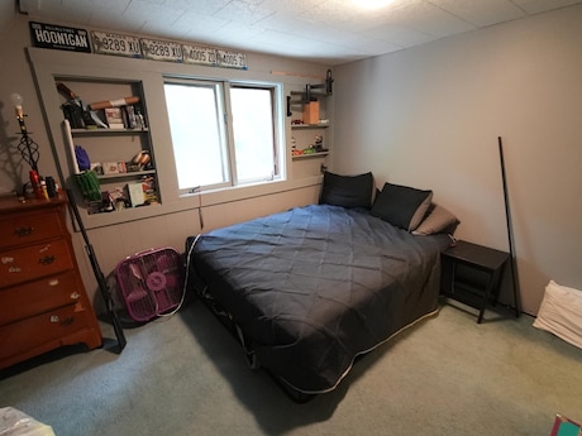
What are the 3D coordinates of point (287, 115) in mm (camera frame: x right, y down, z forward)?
(-51, -1206, 3320)

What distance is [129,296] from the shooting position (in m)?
2.30

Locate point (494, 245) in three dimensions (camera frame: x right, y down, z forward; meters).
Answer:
(1.80, 0.25, 2.55)

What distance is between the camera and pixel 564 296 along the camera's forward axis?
213 cm

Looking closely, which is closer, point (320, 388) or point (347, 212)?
point (320, 388)

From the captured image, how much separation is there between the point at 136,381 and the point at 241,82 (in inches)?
110

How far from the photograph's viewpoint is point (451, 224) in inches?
106

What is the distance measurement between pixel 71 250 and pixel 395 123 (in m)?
3.10

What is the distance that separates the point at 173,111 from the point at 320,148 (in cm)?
188

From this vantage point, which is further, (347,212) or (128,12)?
(347,212)

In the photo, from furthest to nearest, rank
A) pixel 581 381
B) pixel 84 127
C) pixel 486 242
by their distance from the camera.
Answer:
pixel 486 242, pixel 84 127, pixel 581 381

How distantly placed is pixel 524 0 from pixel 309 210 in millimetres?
2319

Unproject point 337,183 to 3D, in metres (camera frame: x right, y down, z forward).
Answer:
(0.57, -0.43, 3.55)

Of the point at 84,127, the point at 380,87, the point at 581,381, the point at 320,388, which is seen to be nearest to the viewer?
the point at 320,388

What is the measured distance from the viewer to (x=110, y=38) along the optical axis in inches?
84.1

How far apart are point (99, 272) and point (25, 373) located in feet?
2.47

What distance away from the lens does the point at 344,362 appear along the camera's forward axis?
158 centimetres

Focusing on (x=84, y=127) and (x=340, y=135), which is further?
(x=340, y=135)

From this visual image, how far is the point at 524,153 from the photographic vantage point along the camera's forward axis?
2.27m

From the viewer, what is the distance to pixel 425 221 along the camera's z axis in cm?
268

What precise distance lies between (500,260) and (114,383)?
294 cm

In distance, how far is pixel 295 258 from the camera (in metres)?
2.16

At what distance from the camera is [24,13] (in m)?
1.77
